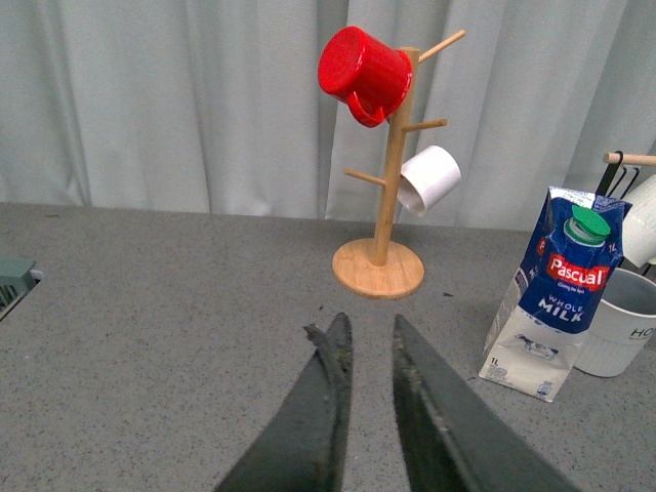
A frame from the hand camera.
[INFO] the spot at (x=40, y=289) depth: 51.6 centimeters
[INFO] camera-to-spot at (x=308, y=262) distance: 59.6 centimeters
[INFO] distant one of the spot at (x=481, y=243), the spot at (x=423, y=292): the spot at (x=481, y=243)
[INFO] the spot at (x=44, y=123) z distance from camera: 63.0 centimeters
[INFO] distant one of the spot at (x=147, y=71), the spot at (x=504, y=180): the spot at (x=504, y=180)
